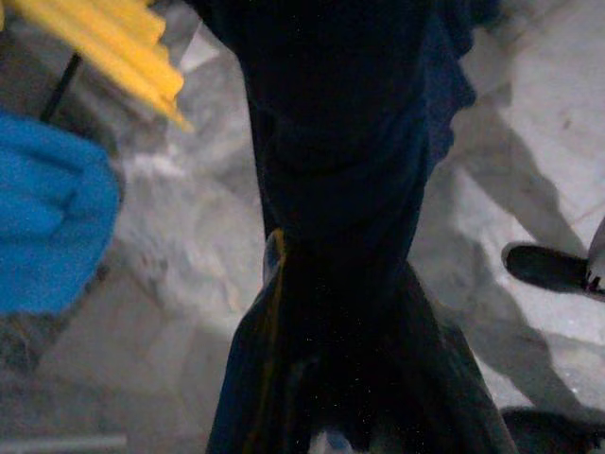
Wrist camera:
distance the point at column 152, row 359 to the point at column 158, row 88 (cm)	58.9
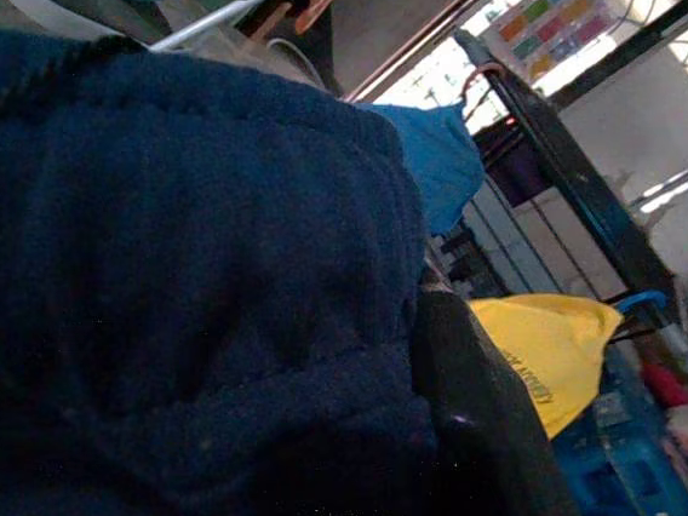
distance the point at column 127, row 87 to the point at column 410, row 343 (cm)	4.8
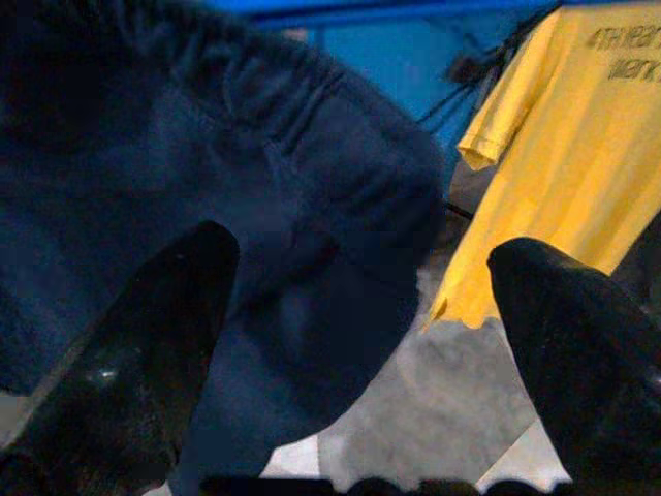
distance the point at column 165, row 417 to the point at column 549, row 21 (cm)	58.5
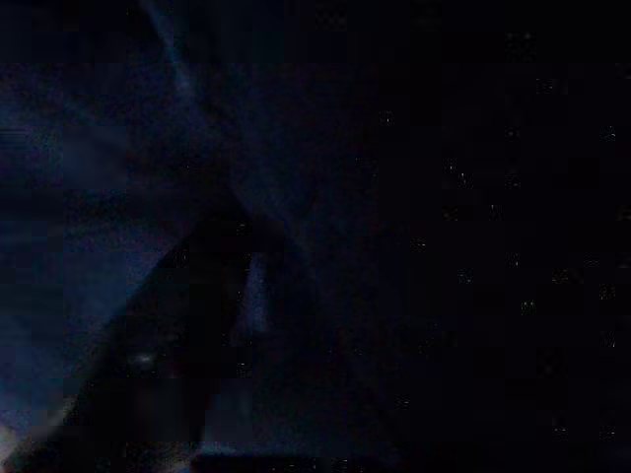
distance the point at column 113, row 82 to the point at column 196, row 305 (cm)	4.7
